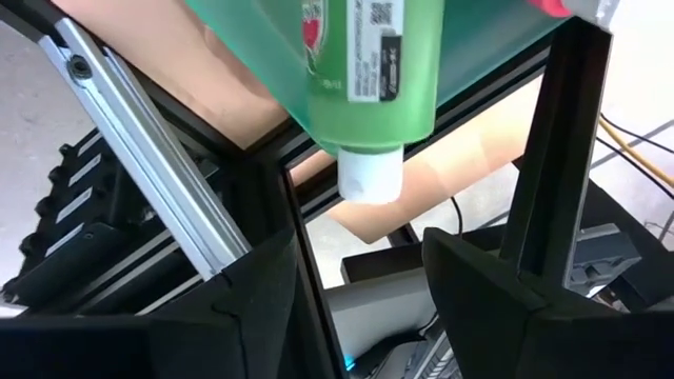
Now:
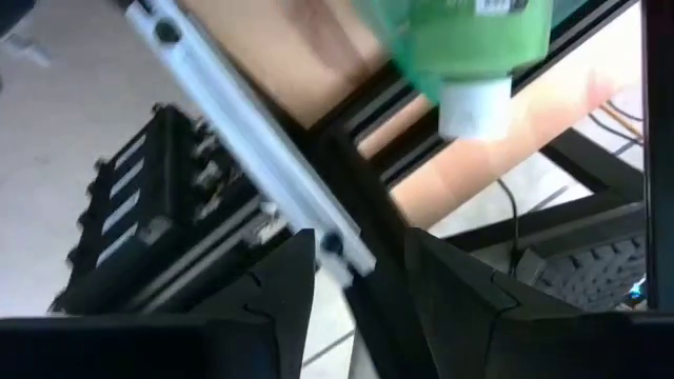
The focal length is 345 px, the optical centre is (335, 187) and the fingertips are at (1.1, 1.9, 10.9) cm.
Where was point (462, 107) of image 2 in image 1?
[351, 172]
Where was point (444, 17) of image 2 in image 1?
[325, 95]
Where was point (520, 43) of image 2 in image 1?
[389, 134]
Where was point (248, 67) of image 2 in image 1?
[173, 95]
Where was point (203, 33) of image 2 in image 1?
[122, 70]
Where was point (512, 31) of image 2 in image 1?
[381, 121]
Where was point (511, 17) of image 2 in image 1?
[383, 105]
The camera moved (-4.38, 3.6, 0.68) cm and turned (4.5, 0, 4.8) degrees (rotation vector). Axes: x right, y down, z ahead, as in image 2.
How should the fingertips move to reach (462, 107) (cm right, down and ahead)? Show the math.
Match in image 1: (351, 172)
Lens distortion: small
Corrected for the turn = (351, 172) rotated by (-4.5, 0, -4.8) degrees = (351, 198)
Parallax in x = 351 - 462 = -111 px
Pixels from centre = 351 - 335 = 16 px
Depth = (focal length * move right - pixels from centre * move ahead) / parallax = (345 * (-4.38) - 16 * 0.68) / (-111) = (-1511.1 - 10.88) / (-111) = -1521.98 / (-111) = 13.7 cm
Right of the camera = (x - centre x) * depth / focal length = (462 - 335) * 13.7 / 345 = 5.0 cm
Down from the camera = (y - centre y) * depth / focal length = (107 - 187) * 13.7 / 345 = -3.2 cm
Offset = (right, down, depth) - fingertips = (5.0, -3.2, 13.7) - (1.1, 1.9, 10.9) = (3.9, -5.1, 2.8) cm
If I closed now, would that point be between the fingertips? no
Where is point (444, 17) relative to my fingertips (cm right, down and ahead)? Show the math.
Match in image 1: (325, 95)
Lens distortion: small
Corrected for the turn = (325, 95) rotated by (-4.5, 0, -4.8) degrees = (319, 125)
Parallax in x = 319 - 444 = -125 px
Pixels from centre = 319 - 335 = -16 px
Depth = (focal length * move right - pixels from centre * move ahead) / parallax = (345 * (-4.38) - (-16) * 0.68) / (-125) = (-1511.1 - (-10.88)) / (-125) = -1500.22 / (-125) = 12.0 cm
Right of the camera = (x - centre x) * depth / focal length = (444 - 335) * 12.0 / 345 = 3.8 cm
Down from the camera = (y - centre y) * depth / focal length = (17 - 187) * 12.0 / 345 = -5.9 cm
Offset = (right, down, depth) - fingertips = (3.8, -5.9, 12.0) - (1.1, 1.9, 10.9) = (2.7, -7.8, 1.1) cm
If I closed now, would that point be between the fingertips? no
